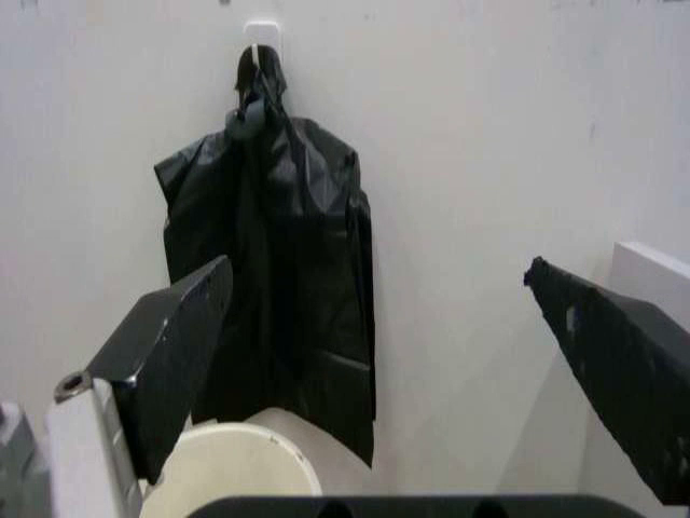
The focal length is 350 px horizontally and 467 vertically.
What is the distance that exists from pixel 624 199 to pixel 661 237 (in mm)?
67

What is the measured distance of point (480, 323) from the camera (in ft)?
1.761

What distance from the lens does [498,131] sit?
0.479m

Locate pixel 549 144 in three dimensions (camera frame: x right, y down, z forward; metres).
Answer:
(0.286, -0.120, 0.475)

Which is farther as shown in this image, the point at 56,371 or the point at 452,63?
the point at 56,371

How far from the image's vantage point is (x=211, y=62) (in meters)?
0.496

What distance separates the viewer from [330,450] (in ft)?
1.997

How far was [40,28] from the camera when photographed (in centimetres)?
50.6

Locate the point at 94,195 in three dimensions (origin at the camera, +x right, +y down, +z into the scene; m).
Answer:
(-0.385, -0.077, 0.550)

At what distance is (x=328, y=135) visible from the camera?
1.492 ft

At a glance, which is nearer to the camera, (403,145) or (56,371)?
(403,145)

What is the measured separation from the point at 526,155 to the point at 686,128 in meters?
0.198

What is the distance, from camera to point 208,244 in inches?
20.06

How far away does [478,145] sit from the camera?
0.485 meters

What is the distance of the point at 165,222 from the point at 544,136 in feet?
1.846

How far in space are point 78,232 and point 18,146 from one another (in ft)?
0.415

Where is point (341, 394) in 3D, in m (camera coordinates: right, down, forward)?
(0.002, 0.148, 0.525)

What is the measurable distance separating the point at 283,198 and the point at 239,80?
4.98 inches

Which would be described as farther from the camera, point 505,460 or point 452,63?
point 505,460

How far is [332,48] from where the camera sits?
478mm

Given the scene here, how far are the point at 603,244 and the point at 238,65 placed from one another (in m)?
0.536
